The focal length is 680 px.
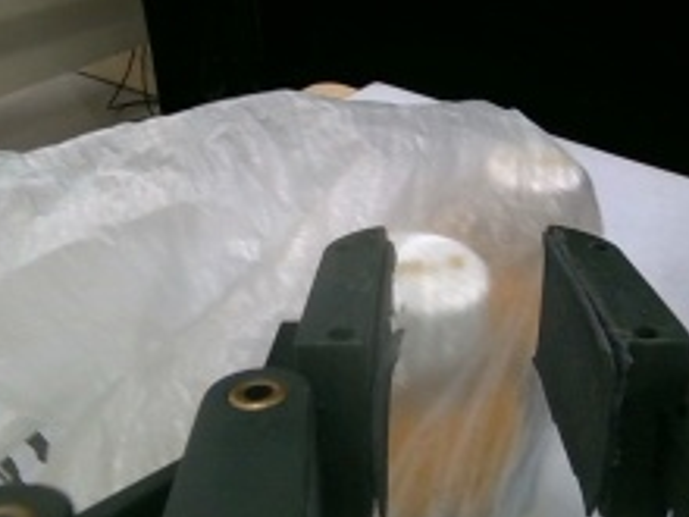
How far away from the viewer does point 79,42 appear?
1.67 meters

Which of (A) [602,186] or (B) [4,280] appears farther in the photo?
(A) [602,186]

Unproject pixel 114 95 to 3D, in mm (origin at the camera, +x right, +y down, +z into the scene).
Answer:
(-685, -491, 2090)

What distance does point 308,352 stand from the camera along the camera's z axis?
7.5 cm

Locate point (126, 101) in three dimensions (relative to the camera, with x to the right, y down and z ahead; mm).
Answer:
(-638, -465, 2059)

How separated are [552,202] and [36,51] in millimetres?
1668

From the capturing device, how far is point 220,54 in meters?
1.20

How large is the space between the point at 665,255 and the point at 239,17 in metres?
0.92

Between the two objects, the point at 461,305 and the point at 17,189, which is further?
the point at 17,189

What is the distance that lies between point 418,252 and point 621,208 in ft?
1.26

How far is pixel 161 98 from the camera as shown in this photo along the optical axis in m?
1.24

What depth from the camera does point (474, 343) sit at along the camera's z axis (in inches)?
5.53

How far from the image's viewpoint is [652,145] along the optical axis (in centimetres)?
88.9

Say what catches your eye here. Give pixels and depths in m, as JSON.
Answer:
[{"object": "bag", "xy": [129, 227], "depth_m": 0.179}, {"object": "cap", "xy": [436, 277], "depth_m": 0.138}]

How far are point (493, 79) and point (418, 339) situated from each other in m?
0.93

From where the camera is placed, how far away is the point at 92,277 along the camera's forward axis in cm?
18.0

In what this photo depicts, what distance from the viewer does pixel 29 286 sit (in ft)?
0.59

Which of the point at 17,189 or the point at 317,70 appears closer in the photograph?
the point at 17,189
